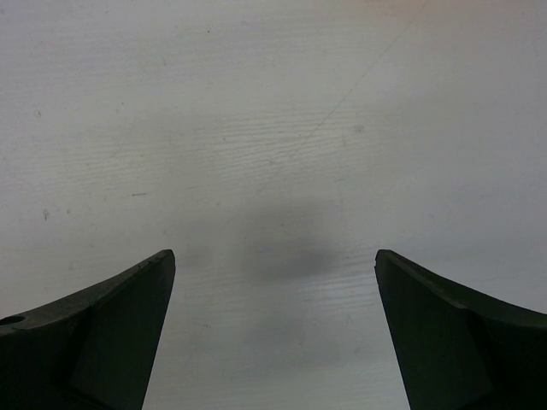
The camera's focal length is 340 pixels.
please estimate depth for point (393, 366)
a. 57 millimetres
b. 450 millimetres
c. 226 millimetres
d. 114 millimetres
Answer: c. 226 millimetres
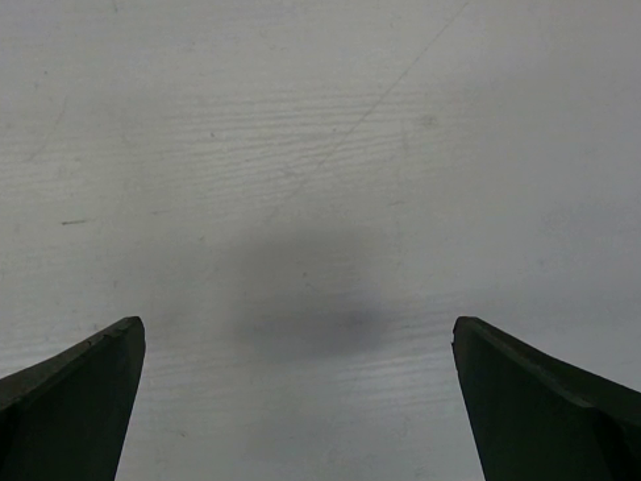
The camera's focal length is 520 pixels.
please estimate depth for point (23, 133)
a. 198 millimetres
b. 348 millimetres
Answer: a. 198 millimetres
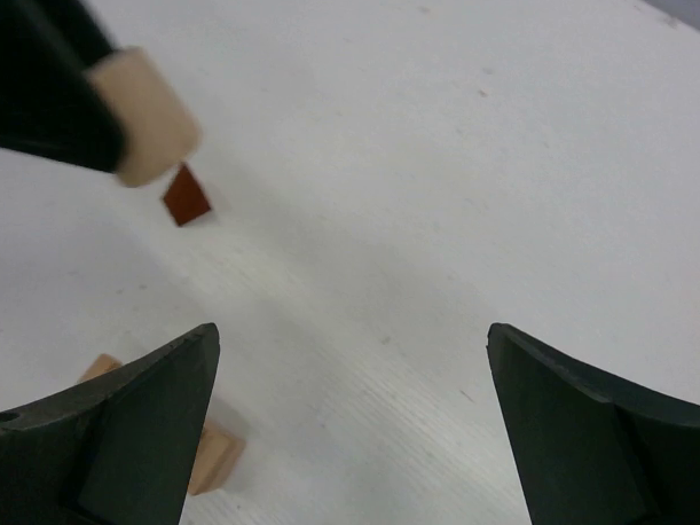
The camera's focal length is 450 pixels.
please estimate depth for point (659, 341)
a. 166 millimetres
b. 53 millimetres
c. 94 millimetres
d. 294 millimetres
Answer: d. 294 millimetres
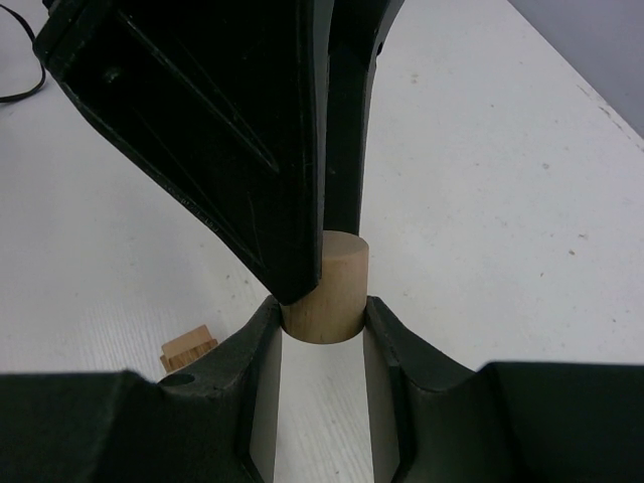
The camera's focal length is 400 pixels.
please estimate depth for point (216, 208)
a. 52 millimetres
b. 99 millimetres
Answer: b. 99 millimetres
